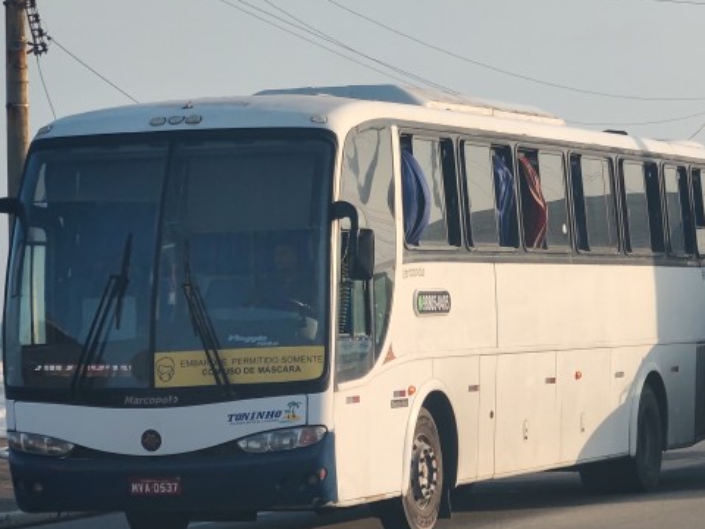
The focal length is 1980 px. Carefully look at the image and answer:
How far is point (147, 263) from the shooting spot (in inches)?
569

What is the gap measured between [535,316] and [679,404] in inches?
166

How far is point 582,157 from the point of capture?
64.4ft

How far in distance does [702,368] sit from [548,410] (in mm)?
4634

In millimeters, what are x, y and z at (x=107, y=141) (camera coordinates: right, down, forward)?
(-1857, -931, 15015)

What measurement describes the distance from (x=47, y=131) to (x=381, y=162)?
2.60 meters

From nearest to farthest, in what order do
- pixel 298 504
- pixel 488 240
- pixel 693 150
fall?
pixel 298 504
pixel 488 240
pixel 693 150

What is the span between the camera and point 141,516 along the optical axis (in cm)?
1599

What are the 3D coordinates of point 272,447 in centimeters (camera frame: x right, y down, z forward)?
(-57, 131, 1414)

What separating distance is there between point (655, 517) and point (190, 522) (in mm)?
4042

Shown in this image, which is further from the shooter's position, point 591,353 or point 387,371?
point 591,353

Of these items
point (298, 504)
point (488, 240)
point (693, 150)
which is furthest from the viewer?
point (693, 150)

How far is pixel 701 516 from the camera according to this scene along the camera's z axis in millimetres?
16909

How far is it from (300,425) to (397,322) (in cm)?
159

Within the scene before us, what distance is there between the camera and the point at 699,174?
22919 millimetres

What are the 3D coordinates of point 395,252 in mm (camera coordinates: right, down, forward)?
(340, -98, 15487)

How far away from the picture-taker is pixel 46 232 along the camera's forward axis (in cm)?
1486

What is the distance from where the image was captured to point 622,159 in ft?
67.7

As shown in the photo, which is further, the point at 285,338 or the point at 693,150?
the point at 693,150

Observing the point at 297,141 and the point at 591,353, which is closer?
the point at 297,141

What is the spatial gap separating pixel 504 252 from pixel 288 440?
13.5 feet

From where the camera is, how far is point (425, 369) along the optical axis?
15896 millimetres

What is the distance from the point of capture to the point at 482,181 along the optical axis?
57.0ft
